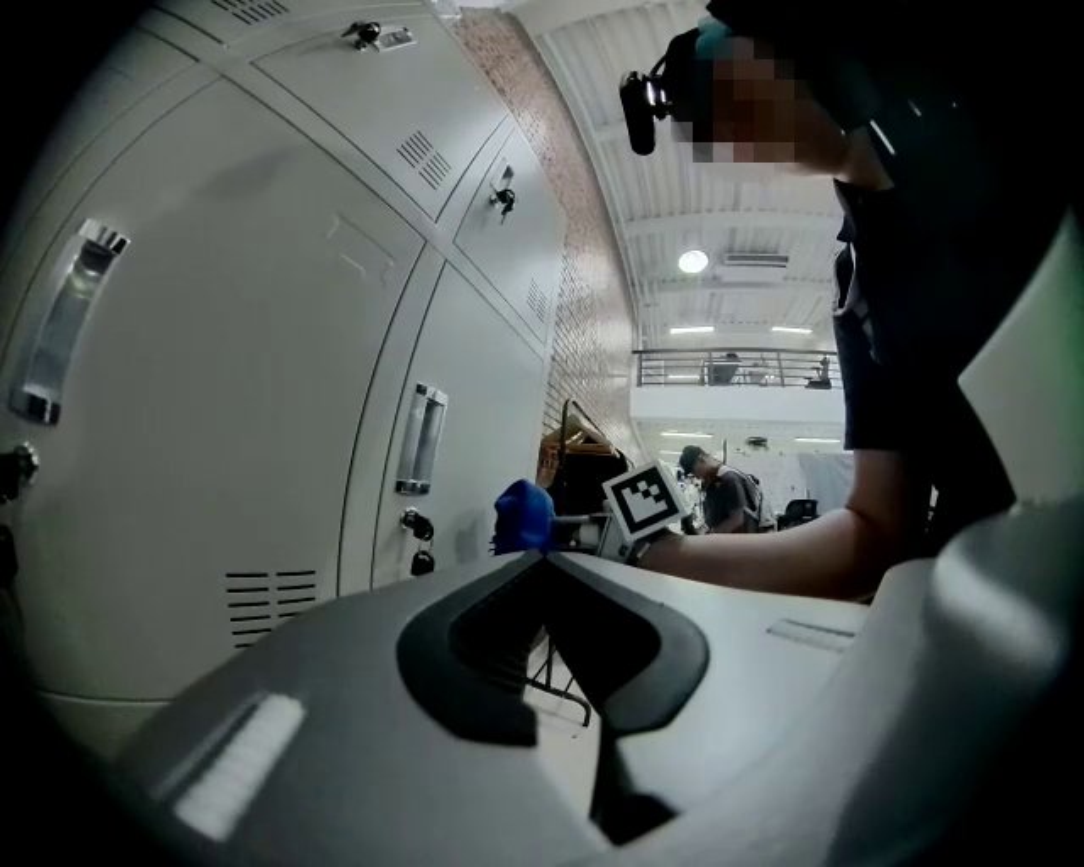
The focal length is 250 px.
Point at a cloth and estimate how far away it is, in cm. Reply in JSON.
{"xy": [524, 517], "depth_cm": 27.1}
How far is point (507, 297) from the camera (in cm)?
35.6
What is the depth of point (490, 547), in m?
0.33
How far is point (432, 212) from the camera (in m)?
0.21
